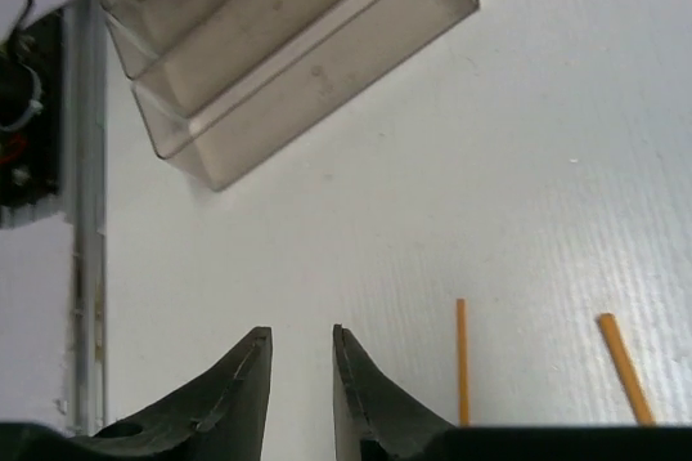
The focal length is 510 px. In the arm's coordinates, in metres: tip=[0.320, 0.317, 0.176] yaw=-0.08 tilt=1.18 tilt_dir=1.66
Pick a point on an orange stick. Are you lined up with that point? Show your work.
Orange stick: pixel (623, 363)
Where the gripper would land if it went straight down: (414, 379)
Error right in the image ≈ 0.106 m
Error up in the image ≈ 0.005 m
Image right, in the arm's axes = (cos(yaw), sin(yaw)) = (cos(-0.08), sin(-0.08)) = (0.997, -0.080)
Image up, in the arm's axes = (-sin(yaw), cos(yaw)) = (0.080, 0.997)
Move = error right × image right + error up × image up = 0.106 × (0.997, -0.080) + 0.005 × (0.080, 0.997) = (0.106, -0.003) m
Goal = tip + move = (0.320, 0.317) + (0.106, -0.003) = (0.426, 0.314) m
Length of the move = √(0.106² + (-0.003)²) = 0.106 m
Lined up (within 0.02 m)? 0.106 ≥ 0.02, so no
